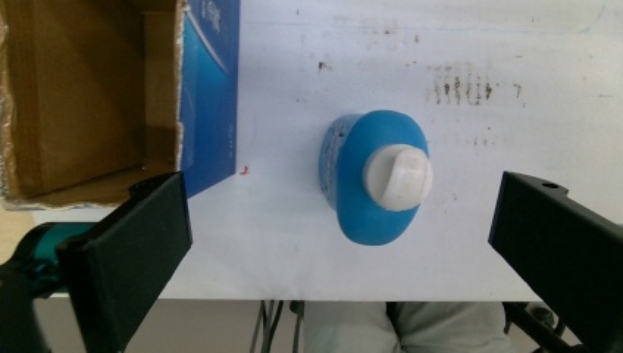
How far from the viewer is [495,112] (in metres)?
0.34

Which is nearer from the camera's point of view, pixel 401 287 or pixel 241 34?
pixel 241 34

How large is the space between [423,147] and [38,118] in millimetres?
231

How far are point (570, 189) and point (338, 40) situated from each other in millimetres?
310

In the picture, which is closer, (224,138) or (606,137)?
(224,138)

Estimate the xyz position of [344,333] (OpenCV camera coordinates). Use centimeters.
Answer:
(5.2, 24.6, 49.9)

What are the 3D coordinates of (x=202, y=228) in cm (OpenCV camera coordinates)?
(-12.0, 5.7, 34.9)

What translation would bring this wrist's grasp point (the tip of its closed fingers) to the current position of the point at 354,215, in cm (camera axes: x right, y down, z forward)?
(1.5, 1.5, 7.0)

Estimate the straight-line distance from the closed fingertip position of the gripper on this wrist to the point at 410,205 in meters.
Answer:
0.06

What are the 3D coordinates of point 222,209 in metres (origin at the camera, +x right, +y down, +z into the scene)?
(-0.097, 0.036, 0.347)

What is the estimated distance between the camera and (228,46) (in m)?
0.28

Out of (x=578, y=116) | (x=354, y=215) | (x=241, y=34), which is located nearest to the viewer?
(x=354, y=215)

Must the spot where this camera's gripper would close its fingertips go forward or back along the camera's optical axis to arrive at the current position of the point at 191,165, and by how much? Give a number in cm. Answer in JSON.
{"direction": "forward", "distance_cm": 8.4}

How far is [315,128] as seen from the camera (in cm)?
34.0

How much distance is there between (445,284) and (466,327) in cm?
21.5

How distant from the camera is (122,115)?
284mm

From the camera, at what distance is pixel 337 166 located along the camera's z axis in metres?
0.19

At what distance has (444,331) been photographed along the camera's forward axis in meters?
0.52

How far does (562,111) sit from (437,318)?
0.36 metres

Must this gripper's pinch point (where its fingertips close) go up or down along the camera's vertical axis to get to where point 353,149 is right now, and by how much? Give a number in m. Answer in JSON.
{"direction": "up", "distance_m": 0.023}

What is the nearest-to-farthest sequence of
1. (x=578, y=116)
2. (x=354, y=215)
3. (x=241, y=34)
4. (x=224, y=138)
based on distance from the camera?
(x=354, y=215) → (x=224, y=138) → (x=241, y=34) → (x=578, y=116)

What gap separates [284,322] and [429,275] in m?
0.92

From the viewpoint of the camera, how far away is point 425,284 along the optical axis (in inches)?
14.47

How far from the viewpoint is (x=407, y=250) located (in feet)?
1.19

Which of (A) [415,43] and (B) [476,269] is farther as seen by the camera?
(B) [476,269]

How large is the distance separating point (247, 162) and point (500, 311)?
50.6cm

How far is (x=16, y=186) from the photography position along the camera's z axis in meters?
0.18
